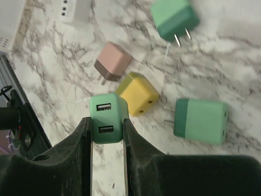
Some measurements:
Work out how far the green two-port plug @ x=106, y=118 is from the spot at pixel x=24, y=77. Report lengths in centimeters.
46.7 cm
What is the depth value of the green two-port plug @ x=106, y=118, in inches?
5.4 in
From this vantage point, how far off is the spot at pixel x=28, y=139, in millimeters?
448 mm
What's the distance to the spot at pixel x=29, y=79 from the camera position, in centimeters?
47.4 cm
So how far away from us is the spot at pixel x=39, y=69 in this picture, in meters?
0.439 m
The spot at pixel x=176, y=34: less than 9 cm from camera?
no
